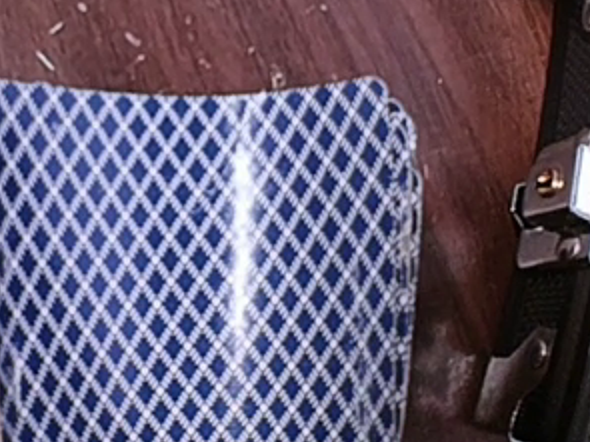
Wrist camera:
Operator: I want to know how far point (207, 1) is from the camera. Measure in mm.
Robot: Around 126mm
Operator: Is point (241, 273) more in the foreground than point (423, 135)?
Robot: Yes
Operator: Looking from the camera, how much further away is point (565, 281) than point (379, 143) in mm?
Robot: Around 27mm
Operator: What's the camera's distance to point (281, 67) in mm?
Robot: Around 129mm
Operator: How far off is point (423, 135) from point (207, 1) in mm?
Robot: Around 51mm
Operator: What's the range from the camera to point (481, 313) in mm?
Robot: Around 137mm
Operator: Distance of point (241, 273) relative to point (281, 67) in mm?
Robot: Around 56mm
